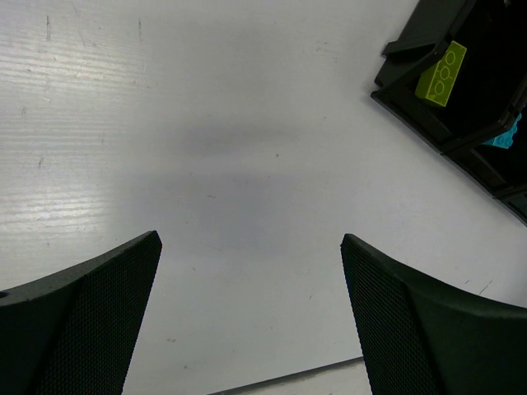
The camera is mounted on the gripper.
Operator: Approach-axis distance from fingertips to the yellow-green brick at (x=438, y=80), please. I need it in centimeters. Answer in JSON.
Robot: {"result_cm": 23.9}
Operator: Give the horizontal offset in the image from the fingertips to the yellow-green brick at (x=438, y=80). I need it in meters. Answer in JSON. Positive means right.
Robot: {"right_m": 0.192}
